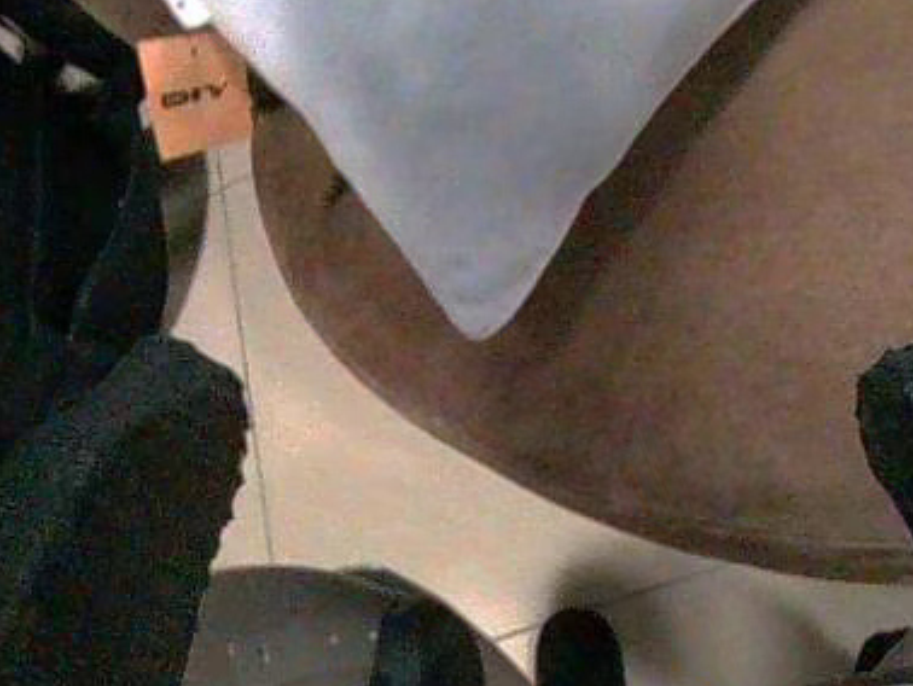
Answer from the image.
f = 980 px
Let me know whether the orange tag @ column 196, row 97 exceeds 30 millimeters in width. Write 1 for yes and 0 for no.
1
